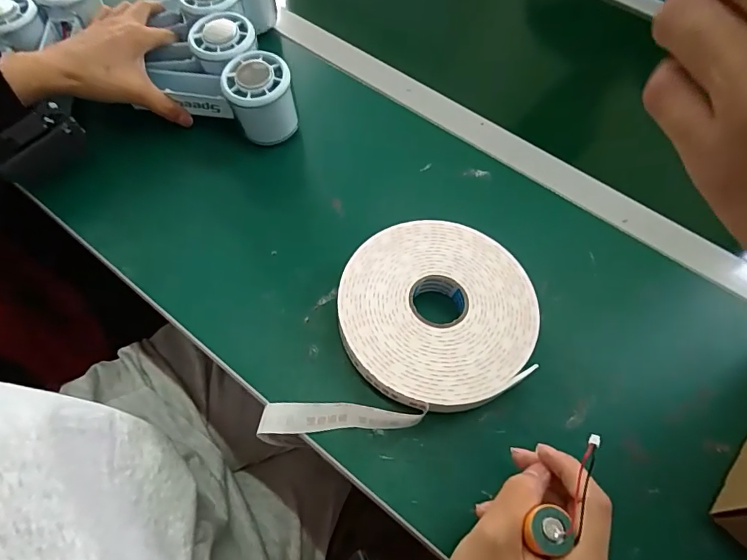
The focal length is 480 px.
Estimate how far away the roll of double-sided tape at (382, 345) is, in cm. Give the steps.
Endpoints: (258, 435), (524, 269)
Physical size ≈ 22.6 cm
Size in pixels = √((524 − 258)² + (435 − 269)²) = 314 px
Depth = focal length × physical size ÷ size in pixels = 480 × 22.6 ÷ 314 = 34.5 cm
